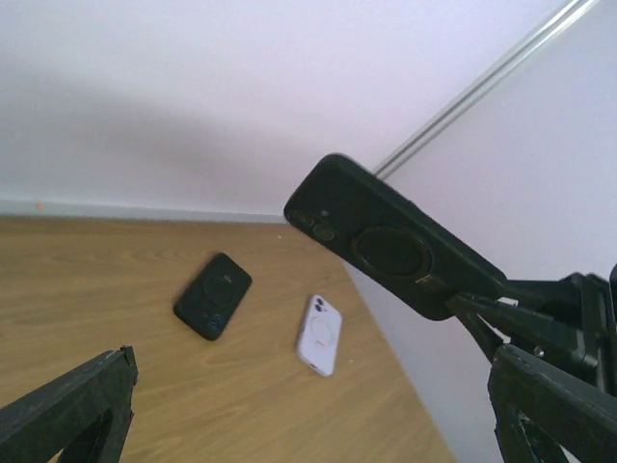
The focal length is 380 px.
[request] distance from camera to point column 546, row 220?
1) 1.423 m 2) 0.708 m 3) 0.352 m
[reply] 2)
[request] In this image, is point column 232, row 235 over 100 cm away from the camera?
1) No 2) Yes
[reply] 1)
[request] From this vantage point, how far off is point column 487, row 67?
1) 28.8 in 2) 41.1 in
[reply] 1)
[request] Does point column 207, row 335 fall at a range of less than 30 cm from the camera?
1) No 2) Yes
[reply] 1)
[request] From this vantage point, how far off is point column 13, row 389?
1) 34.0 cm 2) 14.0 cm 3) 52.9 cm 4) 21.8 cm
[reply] 1)
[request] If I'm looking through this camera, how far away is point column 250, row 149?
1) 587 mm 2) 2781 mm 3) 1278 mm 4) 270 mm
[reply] 1)
